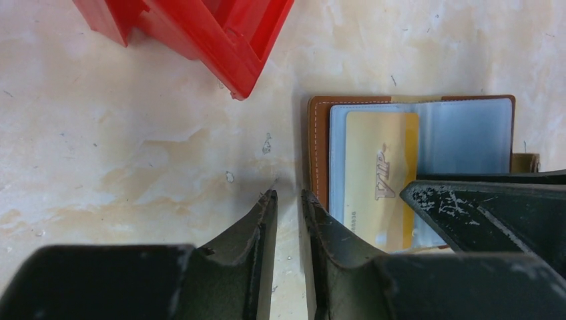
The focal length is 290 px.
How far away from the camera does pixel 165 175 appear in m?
0.132

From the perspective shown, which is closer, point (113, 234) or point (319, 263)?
point (319, 263)

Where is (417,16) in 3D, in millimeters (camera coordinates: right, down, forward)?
(82, -91, 181)

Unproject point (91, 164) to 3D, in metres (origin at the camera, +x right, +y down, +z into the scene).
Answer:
(-0.083, 0.002, 0.121)

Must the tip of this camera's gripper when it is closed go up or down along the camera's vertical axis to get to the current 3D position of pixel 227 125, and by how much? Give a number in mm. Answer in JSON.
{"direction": "up", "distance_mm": 36}

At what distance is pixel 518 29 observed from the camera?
221 mm

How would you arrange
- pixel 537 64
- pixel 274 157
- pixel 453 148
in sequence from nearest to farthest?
1. pixel 274 157
2. pixel 453 148
3. pixel 537 64

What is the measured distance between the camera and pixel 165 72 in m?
0.128

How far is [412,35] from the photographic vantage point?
0.181 metres

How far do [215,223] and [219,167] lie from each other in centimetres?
2.8

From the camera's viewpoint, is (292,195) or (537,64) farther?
(537,64)

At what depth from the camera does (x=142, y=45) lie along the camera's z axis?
12.4 cm

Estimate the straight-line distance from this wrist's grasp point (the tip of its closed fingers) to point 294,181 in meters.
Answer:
0.012

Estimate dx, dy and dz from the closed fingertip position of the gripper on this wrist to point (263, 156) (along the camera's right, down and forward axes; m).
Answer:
(-0.013, -0.021, 0.000)

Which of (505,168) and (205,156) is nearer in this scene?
(205,156)

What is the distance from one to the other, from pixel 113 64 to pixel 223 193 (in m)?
0.074

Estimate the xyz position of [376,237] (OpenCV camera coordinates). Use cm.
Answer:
(5.3, 4.7, 17.4)

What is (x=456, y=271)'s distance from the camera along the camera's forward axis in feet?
0.104

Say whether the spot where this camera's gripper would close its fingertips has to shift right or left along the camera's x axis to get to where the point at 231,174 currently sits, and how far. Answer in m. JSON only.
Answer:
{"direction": "left", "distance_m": 0.028}

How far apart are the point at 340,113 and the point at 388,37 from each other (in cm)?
6.1

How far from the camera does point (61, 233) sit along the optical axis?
0.389 ft

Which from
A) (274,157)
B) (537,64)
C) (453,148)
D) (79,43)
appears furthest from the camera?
(537,64)

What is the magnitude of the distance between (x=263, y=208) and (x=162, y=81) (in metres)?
0.073

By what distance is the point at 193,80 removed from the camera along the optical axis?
0.133 m

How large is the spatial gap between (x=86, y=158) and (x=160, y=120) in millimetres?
34

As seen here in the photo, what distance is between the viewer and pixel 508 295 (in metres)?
0.030

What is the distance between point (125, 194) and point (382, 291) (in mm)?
126
